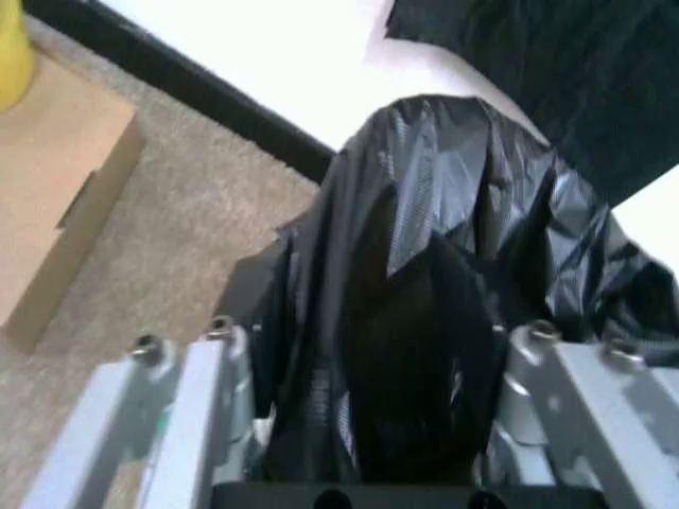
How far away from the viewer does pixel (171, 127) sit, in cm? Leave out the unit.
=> 41.1
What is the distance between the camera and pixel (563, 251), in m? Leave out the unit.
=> 0.204
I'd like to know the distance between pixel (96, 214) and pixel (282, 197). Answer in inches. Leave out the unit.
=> 8.1
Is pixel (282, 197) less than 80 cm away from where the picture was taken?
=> Yes.
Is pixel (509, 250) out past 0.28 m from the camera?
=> No.
